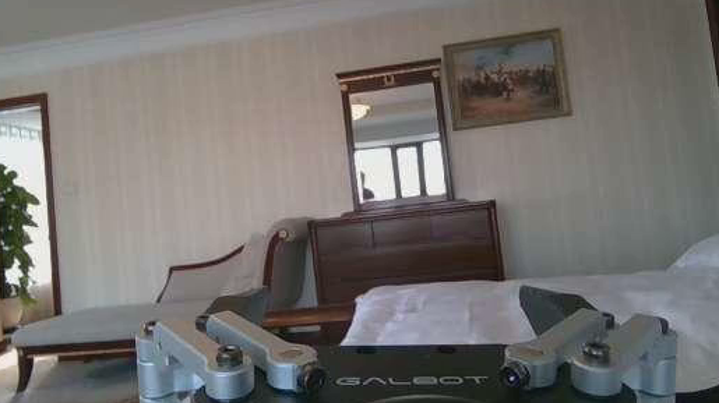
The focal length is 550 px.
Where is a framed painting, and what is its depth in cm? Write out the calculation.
Pixel: (504, 80)
Opposite edges: (449, 87), (565, 71)
Size in the image = sqrt((565 - 449)^2 + (87 - 71)^2) = 117 px
Actual size ≈ 77.5 cm
Distance from the camera = focal length * actual size / size in the image = 550 * 77.5 / 117 = 364.3 cm
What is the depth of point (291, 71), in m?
3.929
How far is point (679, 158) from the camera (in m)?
3.535
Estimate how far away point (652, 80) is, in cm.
358.4
